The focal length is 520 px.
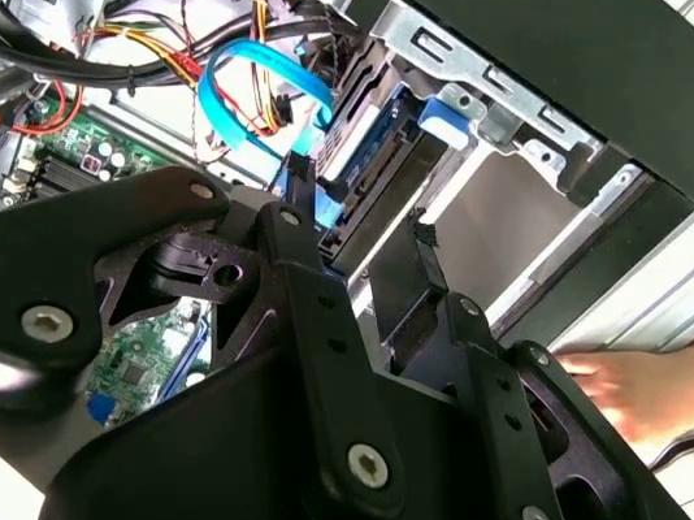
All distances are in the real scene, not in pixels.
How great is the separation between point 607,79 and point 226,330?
0.127 m

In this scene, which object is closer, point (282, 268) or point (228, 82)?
point (282, 268)

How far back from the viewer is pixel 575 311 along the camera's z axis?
0.629ft

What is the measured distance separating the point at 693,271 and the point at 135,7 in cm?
42.5

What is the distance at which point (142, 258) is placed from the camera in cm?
9.6

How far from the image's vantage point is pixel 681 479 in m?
0.587

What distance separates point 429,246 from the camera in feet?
0.483

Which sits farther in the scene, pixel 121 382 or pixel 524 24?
pixel 121 382

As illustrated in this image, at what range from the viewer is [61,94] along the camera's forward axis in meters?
0.283

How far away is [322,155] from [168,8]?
5.72 inches

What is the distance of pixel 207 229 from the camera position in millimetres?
103

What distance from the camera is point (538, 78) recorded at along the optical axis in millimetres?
148

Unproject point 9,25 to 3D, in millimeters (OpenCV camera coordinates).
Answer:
(-128, -89, 186)

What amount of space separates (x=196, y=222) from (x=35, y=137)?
27.0 centimetres

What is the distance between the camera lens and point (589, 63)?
0.481 ft

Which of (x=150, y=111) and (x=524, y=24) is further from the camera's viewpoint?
(x=150, y=111)

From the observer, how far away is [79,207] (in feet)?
0.275

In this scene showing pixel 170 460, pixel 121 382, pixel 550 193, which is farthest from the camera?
pixel 121 382

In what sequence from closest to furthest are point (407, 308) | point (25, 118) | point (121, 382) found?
point (407, 308)
point (25, 118)
point (121, 382)

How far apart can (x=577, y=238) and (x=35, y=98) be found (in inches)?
11.24

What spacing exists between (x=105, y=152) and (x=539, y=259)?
0.254 m

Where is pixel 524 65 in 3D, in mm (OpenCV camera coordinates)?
(50, -55, 146)

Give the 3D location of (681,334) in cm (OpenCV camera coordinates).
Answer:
(27.3, 6.1, 43.2)
